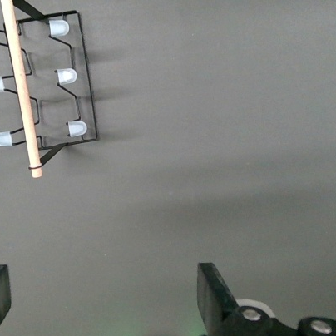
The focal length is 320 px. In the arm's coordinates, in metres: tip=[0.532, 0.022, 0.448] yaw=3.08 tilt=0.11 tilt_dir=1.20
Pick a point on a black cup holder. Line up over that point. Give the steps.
Black cup holder: pixel (74, 76)
Going straight down, the gripper lands at: (127, 149)
Gap right in the image ≈ -0.078 m
Gap up in the image ≈ 0.129 m
Image right, in the arm's axes = (cos(yaw), sin(yaw)) = (cos(3.08), sin(3.08)) = (-0.998, 0.062)
Image up, in the arm's axes = (-sin(yaw), cos(yaw)) = (-0.062, -0.998)
Move = gap right × image right + gap up × image up = -0.078 × (-0.998, 0.062) + 0.129 × (-0.062, -0.998) = (0.070, -0.134) m
Goal = tip + move = (0.532, 0.022) + (0.070, -0.134) = (0.602, -0.112) m
Distance to move = √(0.070² + (-0.134)²) = 0.151 m
Lined up to begin with (within 0.02 m)? 0.151 ≥ 0.02, so no
